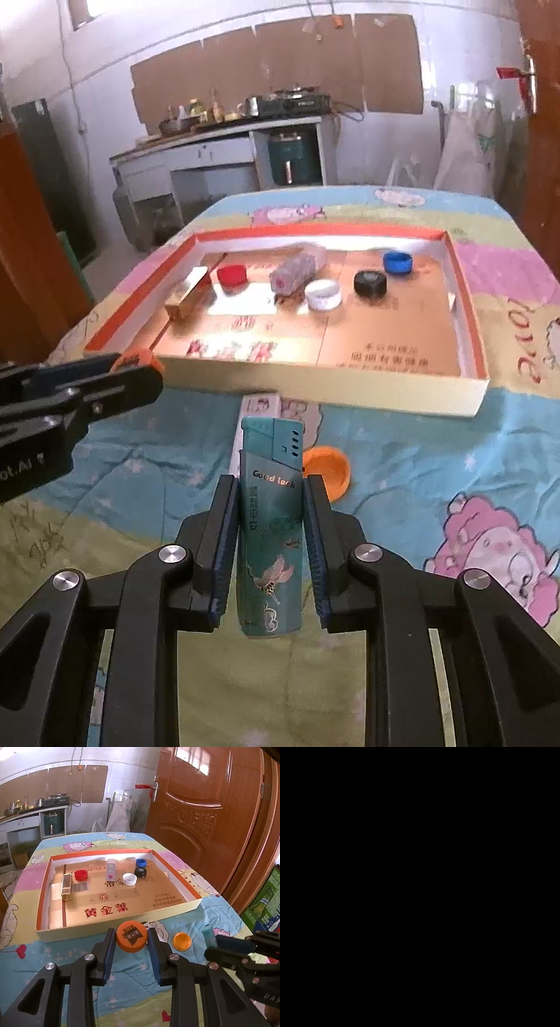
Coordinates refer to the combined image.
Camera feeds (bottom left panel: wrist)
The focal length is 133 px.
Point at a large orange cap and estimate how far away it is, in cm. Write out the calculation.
Position in the image: (132, 936)
Edges: (131, 920), (131, 953)
Size in the image = 953 − 920 = 33 px
Real size ≈ 3.1 cm
Depth = focal length × real size / size in the image = 133 × 3.1 / 33 = 12.5 cm
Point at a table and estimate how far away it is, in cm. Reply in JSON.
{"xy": [73, 954], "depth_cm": 15.9}
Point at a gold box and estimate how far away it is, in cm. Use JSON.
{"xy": [66, 887], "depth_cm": 22.3}
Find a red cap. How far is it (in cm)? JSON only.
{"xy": [80, 874], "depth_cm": 26.5}
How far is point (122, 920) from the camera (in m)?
0.186
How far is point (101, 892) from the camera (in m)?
0.255
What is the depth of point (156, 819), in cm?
90.2
